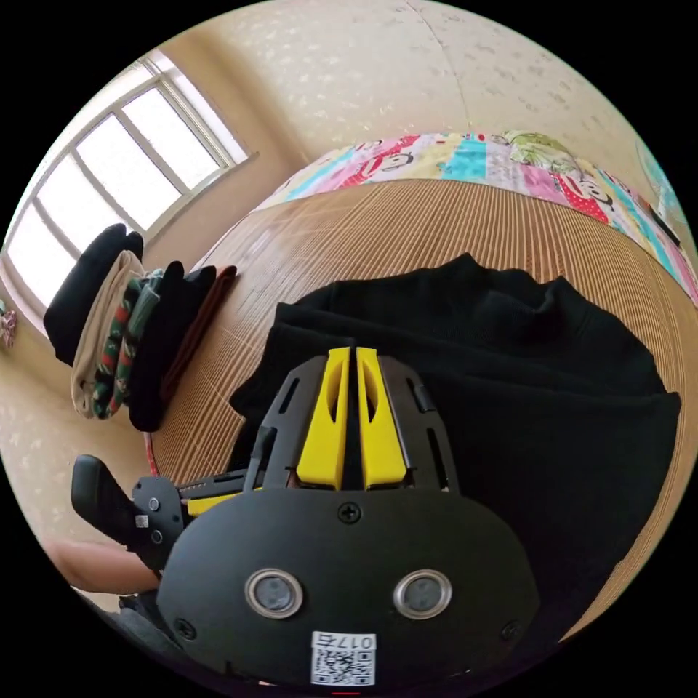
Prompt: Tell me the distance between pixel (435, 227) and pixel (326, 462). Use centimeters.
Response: About 36.9 cm.

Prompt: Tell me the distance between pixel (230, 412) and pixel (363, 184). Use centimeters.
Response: About 67.6 cm.

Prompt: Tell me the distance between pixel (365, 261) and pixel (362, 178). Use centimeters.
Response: About 48.4 cm.

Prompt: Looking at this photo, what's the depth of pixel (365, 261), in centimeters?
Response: About 30.4 cm.

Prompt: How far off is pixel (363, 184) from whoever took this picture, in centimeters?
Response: About 48.6 cm.

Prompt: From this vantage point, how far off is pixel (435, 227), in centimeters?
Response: About 28.4 cm.

